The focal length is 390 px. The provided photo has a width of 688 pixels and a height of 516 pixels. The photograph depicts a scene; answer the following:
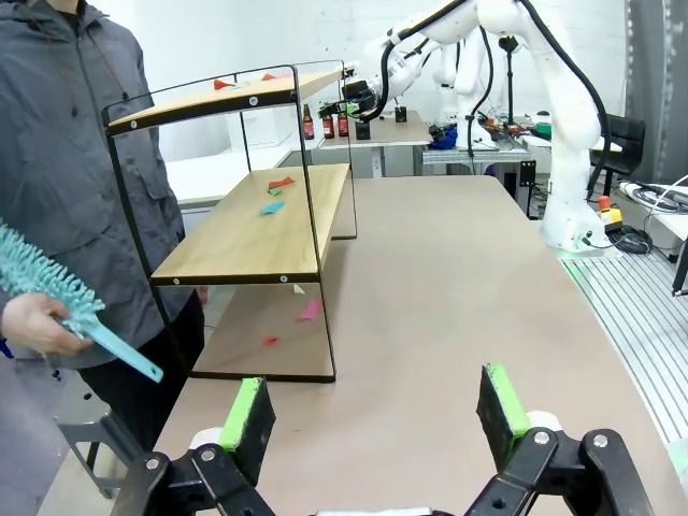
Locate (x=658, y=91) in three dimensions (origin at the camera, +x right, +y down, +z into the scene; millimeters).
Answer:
(2704, -1501, 2360)

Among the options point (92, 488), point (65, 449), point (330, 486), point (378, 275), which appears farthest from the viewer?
point (65, 449)

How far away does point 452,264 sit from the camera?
0.690m

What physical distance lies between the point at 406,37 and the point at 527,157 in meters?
1.311

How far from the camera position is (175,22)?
6.171ft

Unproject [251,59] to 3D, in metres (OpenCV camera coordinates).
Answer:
(-0.828, -1.757, 2.964)

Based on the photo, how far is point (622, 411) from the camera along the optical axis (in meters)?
0.364

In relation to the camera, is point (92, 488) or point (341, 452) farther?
point (92, 488)

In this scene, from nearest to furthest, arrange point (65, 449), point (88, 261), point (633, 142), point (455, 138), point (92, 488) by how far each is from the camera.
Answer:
point (88, 261) → point (92, 488) → point (65, 449) → point (455, 138) → point (633, 142)

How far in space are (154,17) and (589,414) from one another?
245.9 cm

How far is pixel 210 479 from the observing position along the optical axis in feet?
0.267

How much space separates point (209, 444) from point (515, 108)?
12.493 feet

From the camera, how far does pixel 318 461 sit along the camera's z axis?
1.221 ft

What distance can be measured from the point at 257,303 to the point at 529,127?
86.43 inches

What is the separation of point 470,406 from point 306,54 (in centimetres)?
325.8

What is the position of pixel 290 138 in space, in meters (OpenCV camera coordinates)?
(-0.296, -0.658, 1.949)

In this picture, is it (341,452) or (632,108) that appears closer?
(341,452)

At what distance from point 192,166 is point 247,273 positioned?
4.532 feet

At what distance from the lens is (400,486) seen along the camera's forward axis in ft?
1.110

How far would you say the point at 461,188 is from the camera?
103.3 cm

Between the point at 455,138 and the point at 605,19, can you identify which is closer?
the point at 455,138

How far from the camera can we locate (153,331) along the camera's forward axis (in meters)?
0.626

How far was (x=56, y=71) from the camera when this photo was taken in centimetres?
40.4
